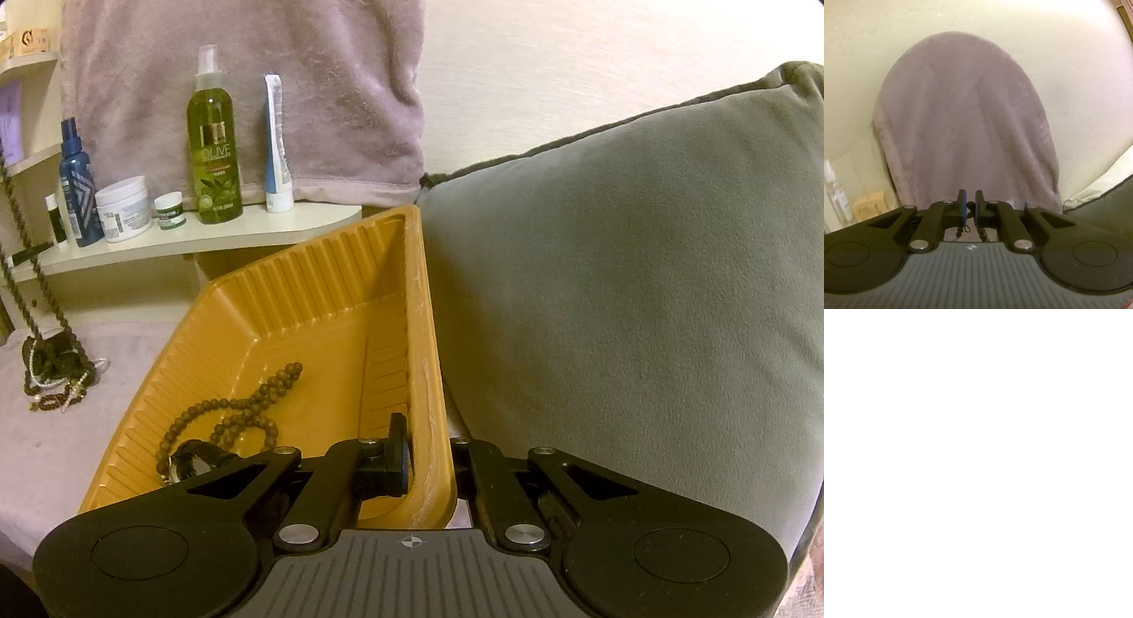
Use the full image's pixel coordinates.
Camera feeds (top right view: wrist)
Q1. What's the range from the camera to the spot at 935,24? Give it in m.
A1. 0.331 m

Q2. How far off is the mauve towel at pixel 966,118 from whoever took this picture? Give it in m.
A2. 0.356 m

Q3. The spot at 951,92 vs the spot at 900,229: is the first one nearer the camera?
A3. no

